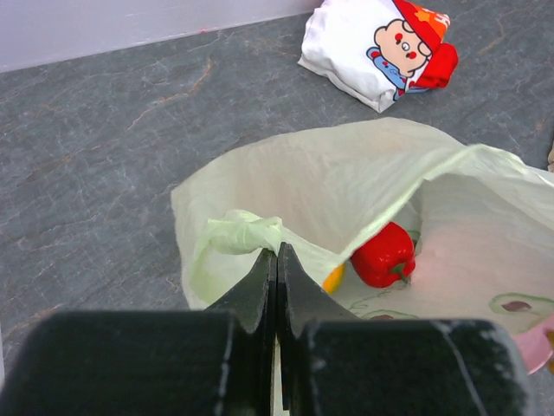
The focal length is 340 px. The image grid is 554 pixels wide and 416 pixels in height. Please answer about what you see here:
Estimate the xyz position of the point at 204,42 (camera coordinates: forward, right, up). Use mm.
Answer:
(566, -130, 279)

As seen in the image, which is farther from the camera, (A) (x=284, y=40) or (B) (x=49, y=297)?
(A) (x=284, y=40)

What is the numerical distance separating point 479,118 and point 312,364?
0.65 meters

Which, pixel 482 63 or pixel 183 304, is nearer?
pixel 183 304

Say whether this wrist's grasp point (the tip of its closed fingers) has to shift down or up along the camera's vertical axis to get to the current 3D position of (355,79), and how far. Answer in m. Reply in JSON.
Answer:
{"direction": "up", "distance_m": 0.218}

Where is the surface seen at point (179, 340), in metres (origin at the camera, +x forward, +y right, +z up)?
(0.032, -0.010, -0.012)

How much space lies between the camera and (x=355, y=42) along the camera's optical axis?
535 mm

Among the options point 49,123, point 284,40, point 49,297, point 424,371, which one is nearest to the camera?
point 424,371

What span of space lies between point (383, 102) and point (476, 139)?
16.7 centimetres

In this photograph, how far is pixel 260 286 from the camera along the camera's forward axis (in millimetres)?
95

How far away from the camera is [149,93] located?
0.52 meters

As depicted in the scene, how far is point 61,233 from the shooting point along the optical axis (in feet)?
1.44

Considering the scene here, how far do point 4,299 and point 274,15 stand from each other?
1.926 feet

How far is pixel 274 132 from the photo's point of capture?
518mm

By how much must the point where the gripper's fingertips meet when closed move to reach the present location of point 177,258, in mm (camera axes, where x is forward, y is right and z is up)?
(292, -134, -46)

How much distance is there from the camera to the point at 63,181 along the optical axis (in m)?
0.46

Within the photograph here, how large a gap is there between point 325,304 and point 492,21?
2.578 ft

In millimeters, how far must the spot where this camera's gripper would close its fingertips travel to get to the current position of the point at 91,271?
372

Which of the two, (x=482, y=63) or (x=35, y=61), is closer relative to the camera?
(x=35, y=61)

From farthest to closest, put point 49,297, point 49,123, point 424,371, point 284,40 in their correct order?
point 284,40
point 49,123
point 49,297
point 424,371

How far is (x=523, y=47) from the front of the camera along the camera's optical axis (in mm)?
626

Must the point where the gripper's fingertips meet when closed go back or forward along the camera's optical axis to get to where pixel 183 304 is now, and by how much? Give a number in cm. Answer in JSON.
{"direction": "forward", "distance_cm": 27.3}

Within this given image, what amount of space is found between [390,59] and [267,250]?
50.8cm

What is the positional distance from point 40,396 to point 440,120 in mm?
615

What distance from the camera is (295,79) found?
1.824 feet

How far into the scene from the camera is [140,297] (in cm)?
42.1

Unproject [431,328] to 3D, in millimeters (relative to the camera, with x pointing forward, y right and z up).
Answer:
(32, 14, -11)
